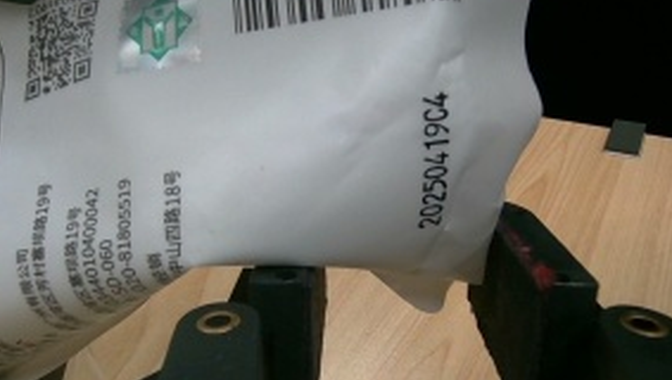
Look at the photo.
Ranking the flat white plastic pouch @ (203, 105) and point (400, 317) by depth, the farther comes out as point (400, 317).
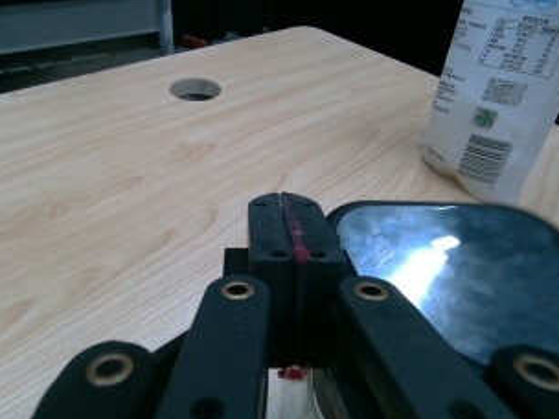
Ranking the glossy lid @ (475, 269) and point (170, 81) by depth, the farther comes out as point (170, 81).
